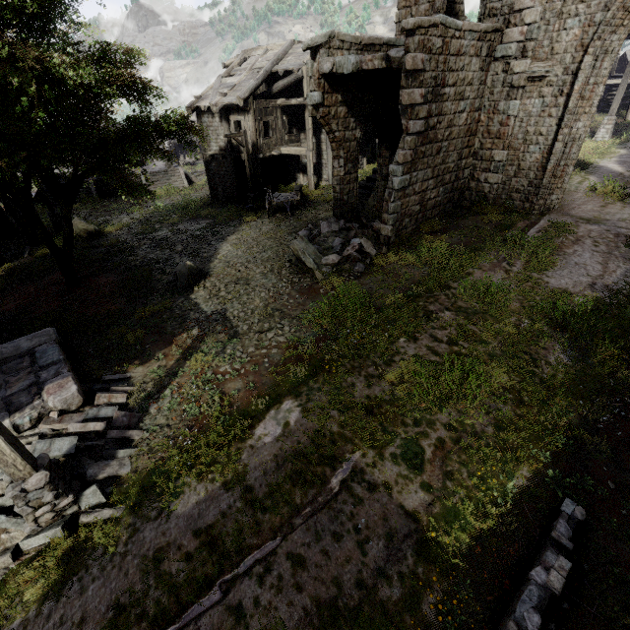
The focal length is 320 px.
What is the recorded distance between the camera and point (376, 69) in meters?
10.2

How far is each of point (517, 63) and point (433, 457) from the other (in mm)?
13685

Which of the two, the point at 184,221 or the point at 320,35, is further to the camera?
the point at 184,221

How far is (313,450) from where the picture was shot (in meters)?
5.97

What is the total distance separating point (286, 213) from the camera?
18.0 metres

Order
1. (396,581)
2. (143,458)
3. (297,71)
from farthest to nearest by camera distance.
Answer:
(297,71)
(143,458)
(396,581)

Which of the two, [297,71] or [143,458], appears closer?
[143,458]

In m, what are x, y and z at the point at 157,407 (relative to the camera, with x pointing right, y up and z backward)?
(-3.74, -2.18, -7.46)

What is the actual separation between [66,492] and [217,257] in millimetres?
10300

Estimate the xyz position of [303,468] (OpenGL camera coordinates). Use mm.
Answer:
(-206, -2787, -5734)

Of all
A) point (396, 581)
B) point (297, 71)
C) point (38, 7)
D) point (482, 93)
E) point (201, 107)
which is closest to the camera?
point (396, 581)

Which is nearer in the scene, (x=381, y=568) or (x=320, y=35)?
(x=381, y=568)

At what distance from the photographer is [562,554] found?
4004mm

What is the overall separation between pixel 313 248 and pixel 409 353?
6.00 metres

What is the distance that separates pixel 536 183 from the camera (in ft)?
41.0

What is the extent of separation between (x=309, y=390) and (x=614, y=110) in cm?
2486

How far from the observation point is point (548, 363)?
22.7 feet

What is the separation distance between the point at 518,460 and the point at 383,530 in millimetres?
2672

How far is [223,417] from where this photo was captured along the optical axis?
7023 mm

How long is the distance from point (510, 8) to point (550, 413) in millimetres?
13447

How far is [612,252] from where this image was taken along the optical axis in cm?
984

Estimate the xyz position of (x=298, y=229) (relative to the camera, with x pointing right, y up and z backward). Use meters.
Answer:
(-0.80, 4.17, -15.44)

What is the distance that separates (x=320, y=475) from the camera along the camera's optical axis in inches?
223
